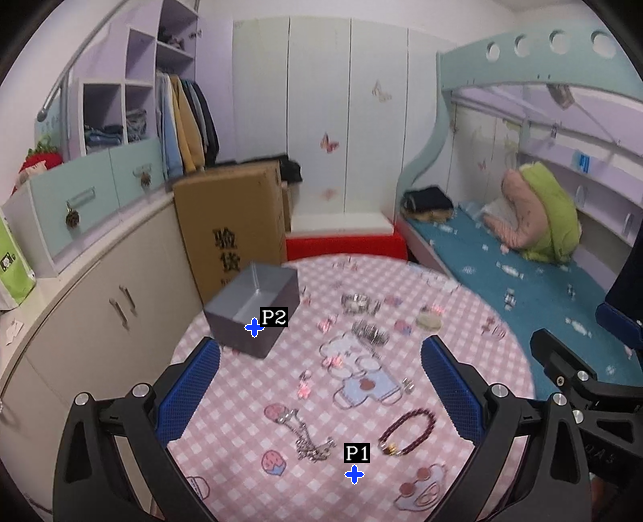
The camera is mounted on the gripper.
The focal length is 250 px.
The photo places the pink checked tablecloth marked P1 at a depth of 7.6 in.
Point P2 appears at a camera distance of 11.7 in.
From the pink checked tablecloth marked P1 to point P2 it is 8.3 in.
